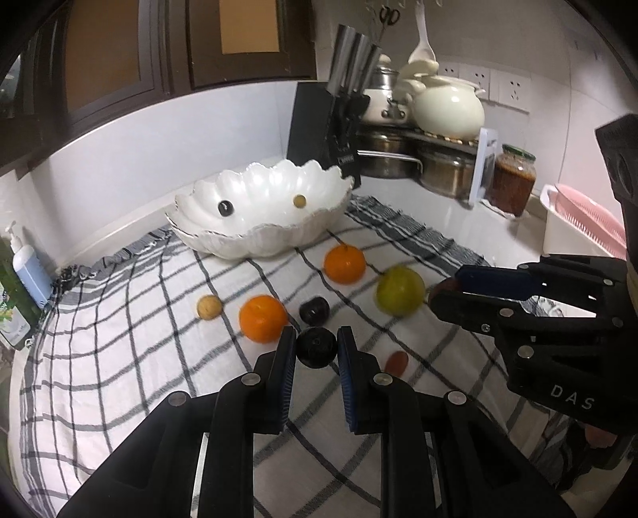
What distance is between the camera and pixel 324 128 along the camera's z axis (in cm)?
38.3

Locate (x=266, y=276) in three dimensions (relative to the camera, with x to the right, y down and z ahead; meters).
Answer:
(-0.060, 0.007, 0.291)

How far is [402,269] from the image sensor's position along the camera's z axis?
22.3 centimetres

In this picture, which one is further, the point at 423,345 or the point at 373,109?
the point at 373,109

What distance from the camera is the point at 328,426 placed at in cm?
15.6

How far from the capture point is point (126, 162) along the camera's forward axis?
1.049 feet

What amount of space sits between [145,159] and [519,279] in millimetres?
546

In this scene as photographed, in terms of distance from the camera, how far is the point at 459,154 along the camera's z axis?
39.2cm

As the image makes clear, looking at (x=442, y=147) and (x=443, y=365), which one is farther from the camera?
(x=442, y=147)

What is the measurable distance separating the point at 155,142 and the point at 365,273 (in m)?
0.44

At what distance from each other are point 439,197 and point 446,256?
0.765 feet

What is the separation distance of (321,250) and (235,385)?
265 millimetres

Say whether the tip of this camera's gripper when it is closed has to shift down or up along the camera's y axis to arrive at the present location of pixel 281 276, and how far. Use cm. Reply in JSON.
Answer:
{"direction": "up", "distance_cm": 2.8}

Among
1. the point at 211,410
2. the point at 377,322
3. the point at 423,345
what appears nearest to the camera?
the point at 211,410

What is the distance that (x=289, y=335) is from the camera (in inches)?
4.41

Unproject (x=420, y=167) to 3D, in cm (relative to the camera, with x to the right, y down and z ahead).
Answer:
(23.8, -23.7, 48.8)

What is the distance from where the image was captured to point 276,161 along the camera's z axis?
54.4 centimetres

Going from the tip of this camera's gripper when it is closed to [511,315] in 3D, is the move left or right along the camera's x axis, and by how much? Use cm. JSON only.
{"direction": "right", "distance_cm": 8.6}

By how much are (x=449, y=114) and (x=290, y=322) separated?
1.473ft

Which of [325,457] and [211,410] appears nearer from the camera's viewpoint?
[211,410]

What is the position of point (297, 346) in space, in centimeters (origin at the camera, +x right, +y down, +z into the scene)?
(-0.9, 3.8, 11.9)

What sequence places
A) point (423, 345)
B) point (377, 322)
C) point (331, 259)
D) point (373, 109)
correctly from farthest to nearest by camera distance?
point (373, 109)
point (331, 259)
point (377, 322)
point (423, 345)

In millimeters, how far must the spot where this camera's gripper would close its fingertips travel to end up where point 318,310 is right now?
93

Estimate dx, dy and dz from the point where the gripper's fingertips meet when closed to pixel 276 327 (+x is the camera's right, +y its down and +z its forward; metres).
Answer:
(-0.034, 0.014, 0.078)

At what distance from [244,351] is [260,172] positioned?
0.37 meters

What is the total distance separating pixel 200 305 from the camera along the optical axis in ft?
0.76

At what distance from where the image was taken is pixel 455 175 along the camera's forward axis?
0.42 m
